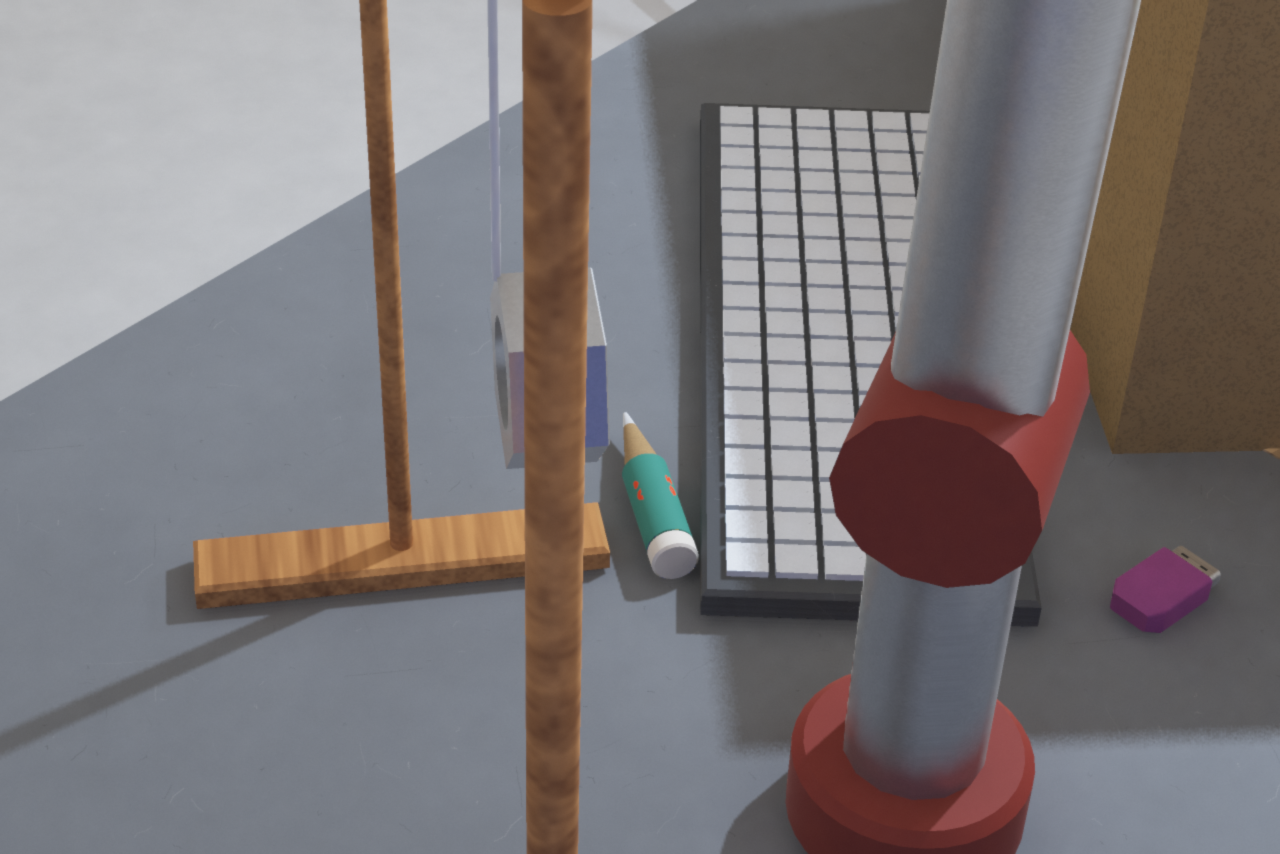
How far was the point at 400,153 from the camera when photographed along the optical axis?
2215mm

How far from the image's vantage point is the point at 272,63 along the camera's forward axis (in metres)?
2.340

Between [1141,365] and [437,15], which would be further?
[437,15]

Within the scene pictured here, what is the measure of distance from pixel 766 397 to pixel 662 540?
0.105 metres

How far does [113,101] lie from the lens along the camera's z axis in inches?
89.52

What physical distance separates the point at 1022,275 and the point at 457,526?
1.090ft

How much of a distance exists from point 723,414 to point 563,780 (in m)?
0.574

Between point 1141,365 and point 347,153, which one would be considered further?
point 347,153

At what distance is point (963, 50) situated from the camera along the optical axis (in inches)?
22.93

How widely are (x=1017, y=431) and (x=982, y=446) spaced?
0.042 feet

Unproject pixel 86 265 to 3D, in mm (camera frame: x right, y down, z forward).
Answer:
(-507, -148, 2055)

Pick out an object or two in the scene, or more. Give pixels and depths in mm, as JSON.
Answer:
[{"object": "plug", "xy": [1163, 589], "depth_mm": 867}]

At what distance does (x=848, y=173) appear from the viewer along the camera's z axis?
3.540ft

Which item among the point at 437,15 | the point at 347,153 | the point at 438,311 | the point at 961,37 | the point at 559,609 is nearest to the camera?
the point at 559,609

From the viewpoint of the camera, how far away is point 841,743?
2.526ft

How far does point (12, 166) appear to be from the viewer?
2.177m

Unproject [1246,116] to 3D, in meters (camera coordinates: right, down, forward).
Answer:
(0.228, -0.117, 0.845)

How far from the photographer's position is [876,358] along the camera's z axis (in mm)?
967
